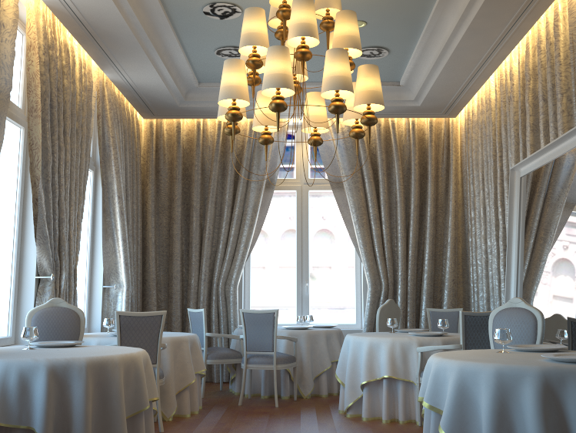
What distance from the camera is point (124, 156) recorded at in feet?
31.2

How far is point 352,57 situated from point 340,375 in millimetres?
3561

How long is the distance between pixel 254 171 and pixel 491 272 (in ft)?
12.6

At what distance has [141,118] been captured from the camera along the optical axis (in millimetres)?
11019

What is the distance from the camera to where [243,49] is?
5.67 meters

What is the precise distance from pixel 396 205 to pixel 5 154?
586 cm

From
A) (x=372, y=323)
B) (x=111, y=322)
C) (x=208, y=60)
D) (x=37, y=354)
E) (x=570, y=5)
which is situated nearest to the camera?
(x=37, y=354)

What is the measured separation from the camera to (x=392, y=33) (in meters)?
7.99

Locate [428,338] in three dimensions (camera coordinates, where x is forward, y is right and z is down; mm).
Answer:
(6956, 1427, 1234)

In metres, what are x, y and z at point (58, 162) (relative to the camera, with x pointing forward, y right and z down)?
(7.06, -2.38, -0.56)

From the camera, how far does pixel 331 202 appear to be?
1754 centimetres

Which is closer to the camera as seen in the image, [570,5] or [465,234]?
[570,5]

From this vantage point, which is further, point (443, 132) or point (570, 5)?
point (443, 132)

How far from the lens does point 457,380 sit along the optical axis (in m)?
4.22

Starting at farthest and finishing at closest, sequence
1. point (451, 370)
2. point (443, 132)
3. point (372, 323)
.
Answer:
point (443, 132), point (372, 323), point (451, 370)

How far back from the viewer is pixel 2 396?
4.31 metres

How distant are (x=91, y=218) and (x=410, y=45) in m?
4.83

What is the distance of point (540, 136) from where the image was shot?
710 centimetres

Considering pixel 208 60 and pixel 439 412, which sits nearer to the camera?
pixel 439 412

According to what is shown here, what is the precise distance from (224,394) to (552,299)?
14.9 feet

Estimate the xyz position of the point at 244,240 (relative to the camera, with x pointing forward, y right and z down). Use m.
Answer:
(10.39, -0.67, 0.37)

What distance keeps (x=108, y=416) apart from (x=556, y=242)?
4.05m

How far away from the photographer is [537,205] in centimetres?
666
